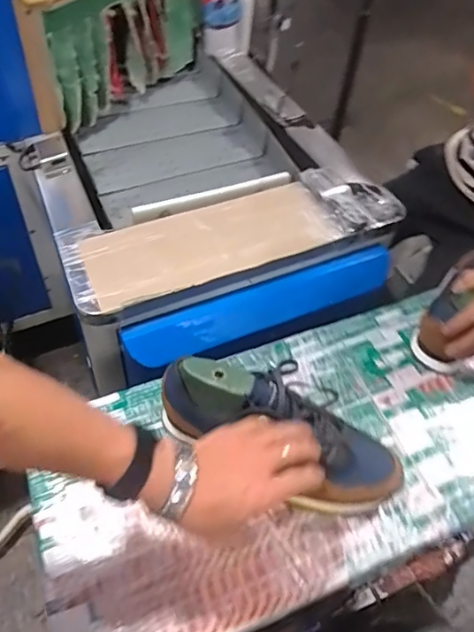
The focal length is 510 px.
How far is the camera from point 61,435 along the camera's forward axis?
0.388 m

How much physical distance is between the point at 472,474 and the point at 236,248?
1.497 ft

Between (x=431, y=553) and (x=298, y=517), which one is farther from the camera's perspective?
(x=431, y=553)

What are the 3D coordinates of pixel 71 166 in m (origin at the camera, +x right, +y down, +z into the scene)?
(-0.323, -0.290, 0.943)

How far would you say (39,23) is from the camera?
0.839m

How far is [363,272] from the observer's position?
929 millimetres

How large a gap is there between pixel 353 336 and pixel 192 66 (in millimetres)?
881

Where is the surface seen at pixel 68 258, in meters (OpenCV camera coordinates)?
(-0.275, -0.095, 0.808)

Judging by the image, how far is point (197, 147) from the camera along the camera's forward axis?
43.99 inches

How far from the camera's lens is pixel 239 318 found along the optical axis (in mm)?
865

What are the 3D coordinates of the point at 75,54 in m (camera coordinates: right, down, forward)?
(-0.321, -0.520, 0.937)

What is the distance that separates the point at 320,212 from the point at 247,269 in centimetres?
18.7

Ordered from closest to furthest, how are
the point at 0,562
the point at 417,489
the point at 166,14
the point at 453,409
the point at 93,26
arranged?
the point at 417,489
the point at 453,409
the point at 93,26
the point at 166,14
the point at 0,562

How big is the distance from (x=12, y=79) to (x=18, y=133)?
0.147 metres

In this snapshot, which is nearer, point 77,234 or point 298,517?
point 298,517

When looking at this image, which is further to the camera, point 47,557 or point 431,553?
point 431,553

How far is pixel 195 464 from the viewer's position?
1.561 ft

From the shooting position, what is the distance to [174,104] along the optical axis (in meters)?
1.194

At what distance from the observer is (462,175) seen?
42.67 inches

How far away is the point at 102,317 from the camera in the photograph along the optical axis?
2.497 feet

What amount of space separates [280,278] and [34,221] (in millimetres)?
659

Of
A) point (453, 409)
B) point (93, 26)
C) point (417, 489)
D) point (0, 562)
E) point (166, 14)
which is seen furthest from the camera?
point (0, 562)

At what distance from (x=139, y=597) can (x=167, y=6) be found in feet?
3.667
